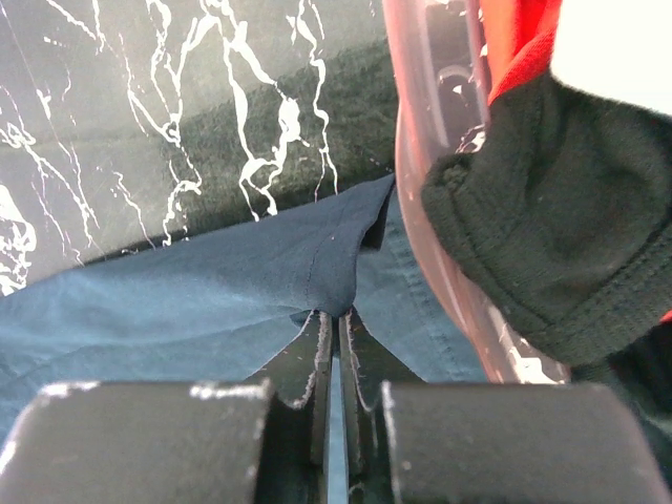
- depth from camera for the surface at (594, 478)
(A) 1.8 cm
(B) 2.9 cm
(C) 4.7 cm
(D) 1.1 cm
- (B)
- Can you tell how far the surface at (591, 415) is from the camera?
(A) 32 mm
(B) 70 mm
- (A)
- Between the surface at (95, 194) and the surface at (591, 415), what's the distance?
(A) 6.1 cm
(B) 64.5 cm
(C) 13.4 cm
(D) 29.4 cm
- (D)
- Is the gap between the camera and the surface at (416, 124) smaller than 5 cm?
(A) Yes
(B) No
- (B)
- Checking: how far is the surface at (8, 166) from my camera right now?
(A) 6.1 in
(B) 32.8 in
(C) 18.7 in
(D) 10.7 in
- (D)
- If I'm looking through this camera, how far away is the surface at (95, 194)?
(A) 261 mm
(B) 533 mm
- (A)
